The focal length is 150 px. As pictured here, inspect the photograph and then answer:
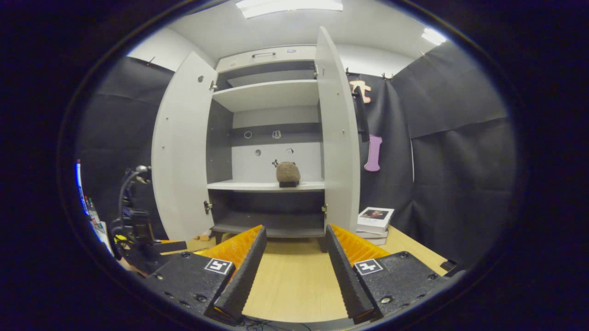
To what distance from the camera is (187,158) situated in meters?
0.403

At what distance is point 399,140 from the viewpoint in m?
0.901

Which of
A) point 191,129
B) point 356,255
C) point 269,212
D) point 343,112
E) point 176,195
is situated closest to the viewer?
point 356,255

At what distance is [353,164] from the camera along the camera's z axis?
9.12 inches

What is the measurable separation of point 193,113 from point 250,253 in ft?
1.825

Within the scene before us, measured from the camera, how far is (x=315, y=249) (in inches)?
20.29

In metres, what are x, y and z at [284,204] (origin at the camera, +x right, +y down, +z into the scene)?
(-0.056, 0.206, 0.733)

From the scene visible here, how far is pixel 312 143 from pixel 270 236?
1.798 ft

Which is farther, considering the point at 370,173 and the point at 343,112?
the point at 370,173

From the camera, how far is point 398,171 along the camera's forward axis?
3.006 ft

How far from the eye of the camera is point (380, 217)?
2.078 feet

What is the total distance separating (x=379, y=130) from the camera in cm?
93.2

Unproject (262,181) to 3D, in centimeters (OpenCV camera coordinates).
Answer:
(-18.1, 7.9, 78.6)

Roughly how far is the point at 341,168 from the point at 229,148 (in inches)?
26.34

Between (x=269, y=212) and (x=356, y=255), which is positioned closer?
(x=356, y=255)

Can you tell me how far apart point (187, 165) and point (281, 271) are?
518mm

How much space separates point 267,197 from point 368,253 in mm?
694

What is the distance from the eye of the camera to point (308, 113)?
0.757 meters

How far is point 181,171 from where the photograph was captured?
372mm

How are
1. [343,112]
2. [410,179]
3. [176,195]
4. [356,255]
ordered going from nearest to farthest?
[356,255] → [343,112] → [176,195] → [410,179]

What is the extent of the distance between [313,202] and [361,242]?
63.3cm

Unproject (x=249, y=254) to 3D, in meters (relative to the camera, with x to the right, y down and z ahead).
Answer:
(-0.035, 0.073, 0.089)

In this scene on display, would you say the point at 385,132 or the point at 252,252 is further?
the point at 385,132
